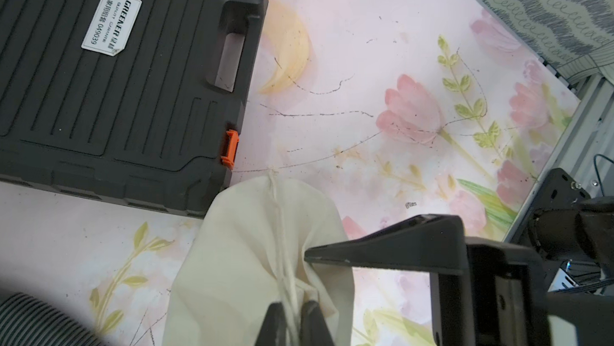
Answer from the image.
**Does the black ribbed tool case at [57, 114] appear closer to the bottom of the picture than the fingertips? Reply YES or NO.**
NO

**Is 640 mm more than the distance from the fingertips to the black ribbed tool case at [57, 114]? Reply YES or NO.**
YES

